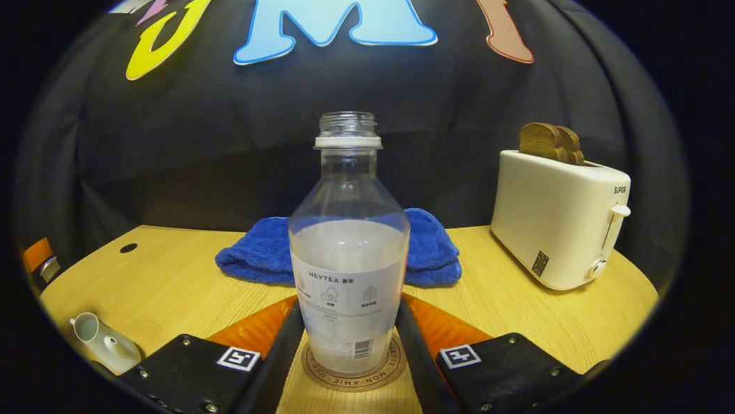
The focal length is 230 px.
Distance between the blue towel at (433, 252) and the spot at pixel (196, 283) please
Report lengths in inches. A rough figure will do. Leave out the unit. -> 13
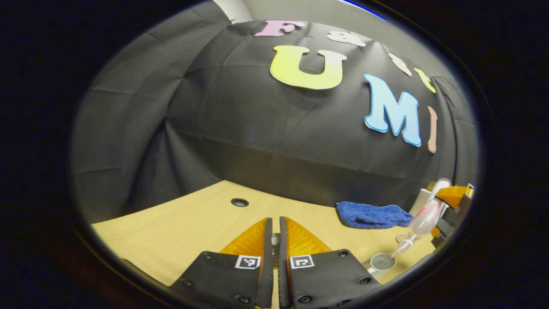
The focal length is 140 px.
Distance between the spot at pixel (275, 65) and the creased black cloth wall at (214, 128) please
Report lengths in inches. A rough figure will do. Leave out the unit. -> 17
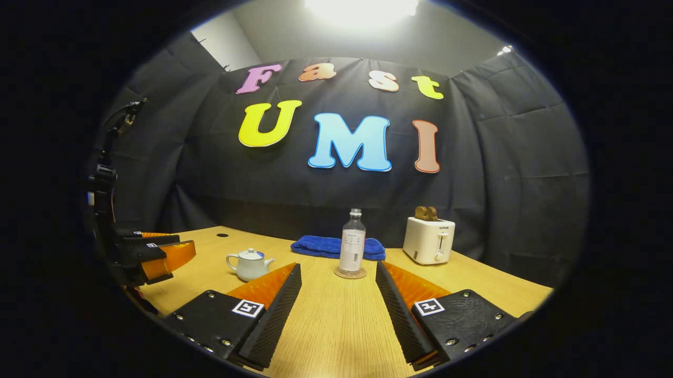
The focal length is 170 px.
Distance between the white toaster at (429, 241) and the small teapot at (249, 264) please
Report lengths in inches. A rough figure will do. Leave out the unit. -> 19
